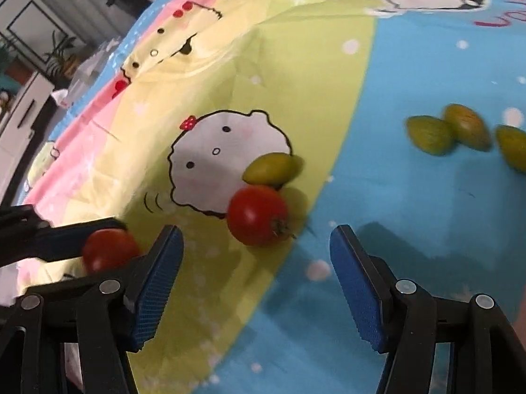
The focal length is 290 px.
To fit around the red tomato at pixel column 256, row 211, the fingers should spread 3 cm.
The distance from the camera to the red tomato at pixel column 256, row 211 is 14 cm.
